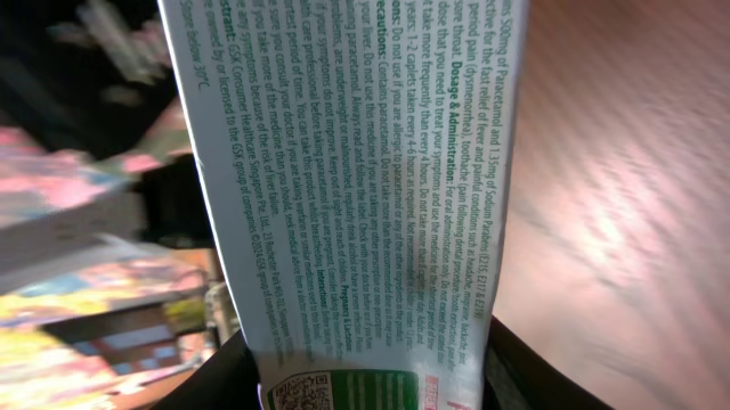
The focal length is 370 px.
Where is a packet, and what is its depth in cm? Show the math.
Position in the image: (348, 95)
Opposite edges: (208, 205), (504, 205)
Apparent size = 504 − 208 = 296 px
Real size ≈ 5.5 cm
Depth = focal length × real size ÷ apparent size = 370 × 5.5 ÷ 296 = 6.9 cm
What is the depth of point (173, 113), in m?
0.14
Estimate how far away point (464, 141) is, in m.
0.07
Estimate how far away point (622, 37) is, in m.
0.14
